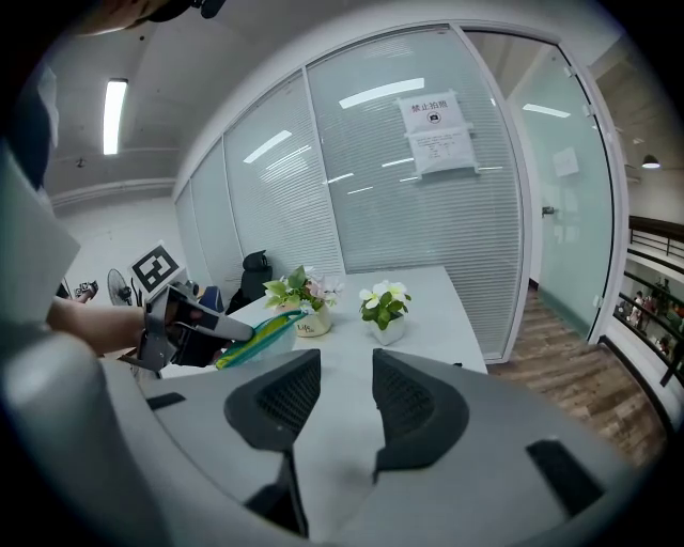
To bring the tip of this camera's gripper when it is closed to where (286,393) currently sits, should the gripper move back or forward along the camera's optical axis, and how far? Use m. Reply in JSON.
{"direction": "back", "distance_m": 0.037}

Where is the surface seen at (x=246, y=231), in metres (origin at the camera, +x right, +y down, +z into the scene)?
(-0.923, -0.374, 1.350)

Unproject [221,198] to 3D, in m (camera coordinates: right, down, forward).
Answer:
(-1.318, -0.781, 1.392)

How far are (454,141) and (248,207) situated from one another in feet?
5.151

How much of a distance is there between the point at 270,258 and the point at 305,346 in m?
1.092

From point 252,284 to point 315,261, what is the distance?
558 millimetres

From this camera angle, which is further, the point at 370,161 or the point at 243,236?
the point at 243,236

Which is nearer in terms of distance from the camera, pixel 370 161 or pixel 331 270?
pixel 370 161

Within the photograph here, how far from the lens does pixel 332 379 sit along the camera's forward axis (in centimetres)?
29.0

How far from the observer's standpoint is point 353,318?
508mm

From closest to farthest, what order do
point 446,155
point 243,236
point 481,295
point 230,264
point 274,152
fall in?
point 446,155 → point 481,295 → point 274,152 → point 243,236 → point 230,264

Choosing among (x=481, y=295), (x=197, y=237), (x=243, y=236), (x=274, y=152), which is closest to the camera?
(x=481, y=295)

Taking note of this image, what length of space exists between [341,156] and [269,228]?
2.538ft

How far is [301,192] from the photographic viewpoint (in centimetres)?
102.6

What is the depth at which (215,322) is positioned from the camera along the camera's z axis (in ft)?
0.558

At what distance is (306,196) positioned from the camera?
1.020 meters

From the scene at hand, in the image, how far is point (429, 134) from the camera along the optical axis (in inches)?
24.81

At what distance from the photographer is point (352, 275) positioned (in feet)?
3.332

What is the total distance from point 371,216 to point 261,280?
91.8 centimetres

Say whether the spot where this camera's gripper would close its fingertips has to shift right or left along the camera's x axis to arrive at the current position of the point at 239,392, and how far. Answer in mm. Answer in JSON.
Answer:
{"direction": "left", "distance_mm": 36}

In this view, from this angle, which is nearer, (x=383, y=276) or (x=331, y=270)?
(x=383, y=276)

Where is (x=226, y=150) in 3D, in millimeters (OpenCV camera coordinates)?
(-1224, -1246, 1200)

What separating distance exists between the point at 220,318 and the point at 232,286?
197.7 centimetres

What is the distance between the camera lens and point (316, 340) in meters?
0.431

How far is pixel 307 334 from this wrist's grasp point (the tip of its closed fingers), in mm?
381

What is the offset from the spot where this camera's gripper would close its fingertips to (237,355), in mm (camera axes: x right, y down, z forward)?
(-132, 56, 66)

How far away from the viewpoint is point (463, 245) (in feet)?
2.483
